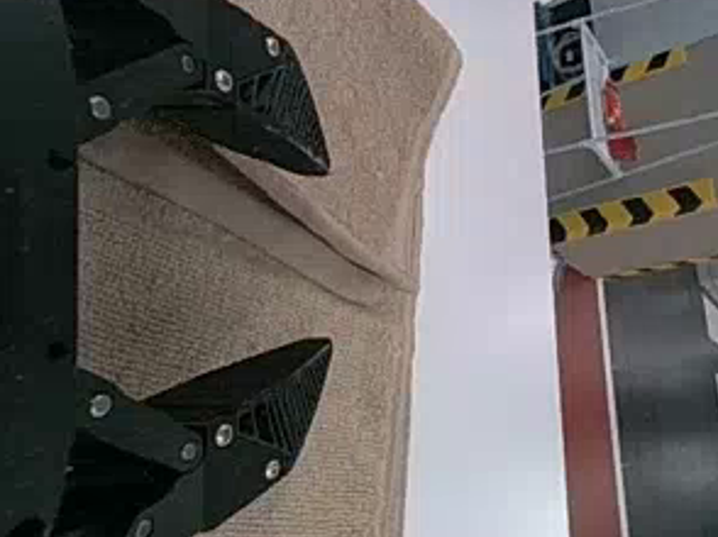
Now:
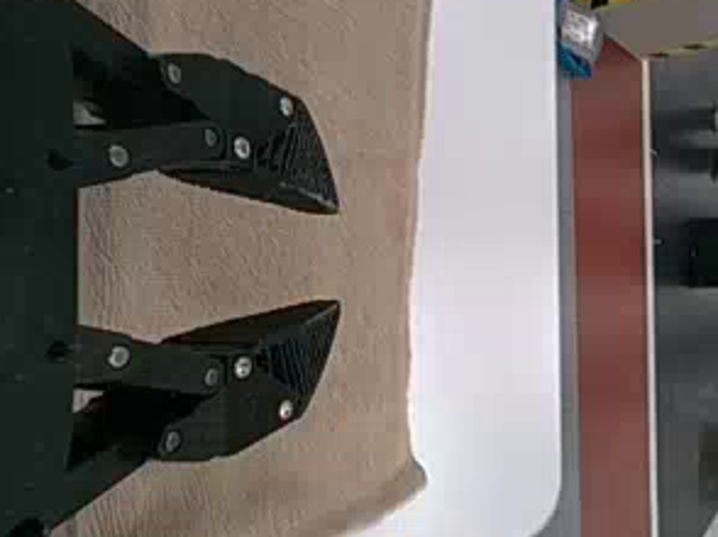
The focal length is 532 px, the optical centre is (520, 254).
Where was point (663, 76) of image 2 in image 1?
[615, 289]
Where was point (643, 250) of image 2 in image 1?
[612, 476]
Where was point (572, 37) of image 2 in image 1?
hidden
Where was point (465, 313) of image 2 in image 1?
out of view
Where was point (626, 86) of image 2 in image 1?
[583, 305]
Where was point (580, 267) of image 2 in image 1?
hidden
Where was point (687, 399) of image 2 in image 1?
out of view
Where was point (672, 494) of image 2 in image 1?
out of view
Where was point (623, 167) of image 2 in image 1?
[586, 388]
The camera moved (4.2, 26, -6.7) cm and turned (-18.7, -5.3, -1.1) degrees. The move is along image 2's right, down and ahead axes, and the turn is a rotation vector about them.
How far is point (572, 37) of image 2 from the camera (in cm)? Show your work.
In image 1: hidden, so can't triangulate
Depth by eye ~ 206.8 cm
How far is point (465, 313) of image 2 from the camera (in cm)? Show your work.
In image 1: out of view, so can't triangulate
Depth by eye ~ 40.7 cm
